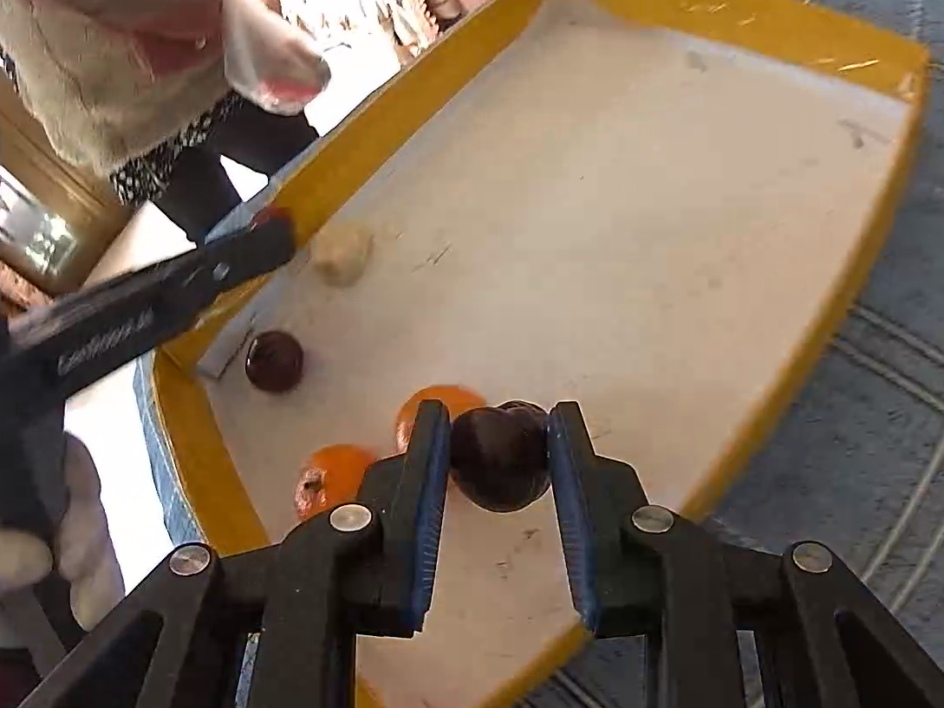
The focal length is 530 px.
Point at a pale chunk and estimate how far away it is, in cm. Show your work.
Location: (342, 253)
Edges: (341, 224), (341, 287)
Size in the image = 287 - 224 = 63 px
True size ≈ 3.0 cm
Depth = focal length * true size / size in the image = 530 * 3.0 / 63 = 25.2 cm
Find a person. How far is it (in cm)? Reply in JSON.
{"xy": [94, 2], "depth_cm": 49.3}
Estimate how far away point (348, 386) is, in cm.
21.8
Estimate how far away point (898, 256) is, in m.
0.154
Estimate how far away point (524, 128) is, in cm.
26.1
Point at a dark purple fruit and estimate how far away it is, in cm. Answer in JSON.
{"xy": [501, 457], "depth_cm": 11.3}
